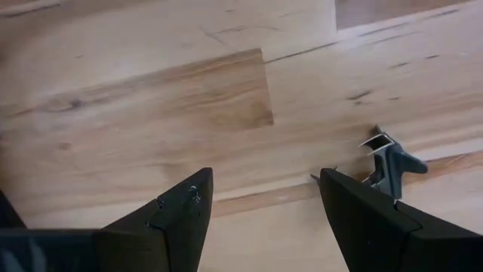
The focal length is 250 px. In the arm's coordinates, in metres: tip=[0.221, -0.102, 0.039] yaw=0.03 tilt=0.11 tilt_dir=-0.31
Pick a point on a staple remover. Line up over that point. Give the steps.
Staple remover: pixel (389, 162)
Where the gripper would land: (252, 142)
Gap right in the image ≈ 0.072 m
Gap up in the image ≈ -0.004 m
Image right, in the arm's axes = (cos(yaw), sin(yaw)) = (cos(0.03), sin(0.03)) = (1.000, 0.030)
Image up, in the arm's axes = (-sin(yaw), cos(yaw)) = (-0.030, 1.000)
Move = gap right × image right + gap up × image up = 0.072 × (1.000, 0.030) + (-0.004) × (-0.030, 1.000) = (0.072, -0.002) m
Goal = tip + move = (0.221, -0.102) + (0.072, -0.002) = (0.293, -0.104) m
Distance to move = √(0.072² + (-0.002)²) = 0.072 m
Lined up to begin with (within 0.02 m)? 0.072 ≥ 0.02, so no
